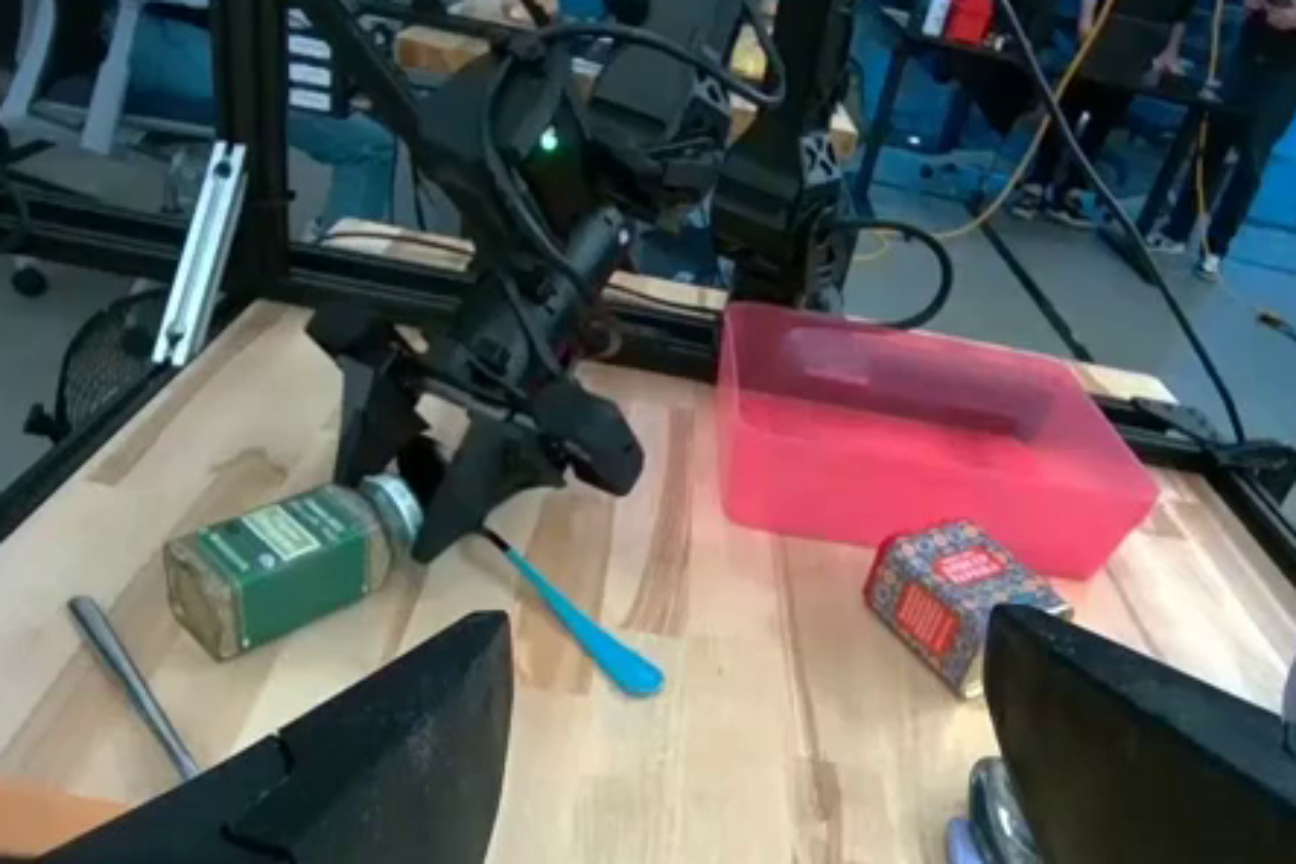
Q: Check whether the green-lidded spice jar @ [284, 558] measures more than 39 mm from side to side.
A: Yep
Q: What's the distance between the wooden tabletop @ [745, 742] and the green-lidded spice jar @ [284, 558]? Reply in plain English.
A: The distance is about 210 mm.
Q: What is the distance between the camera and the green-lidded spice jar @ [284, 558]? Reply in plain English.
A: Around 389 mm.
Q: I'd like the distance from the camera to the wooden tabletop @ [745, 742]. Reply in plain English.
A: 417 mm from the camera.
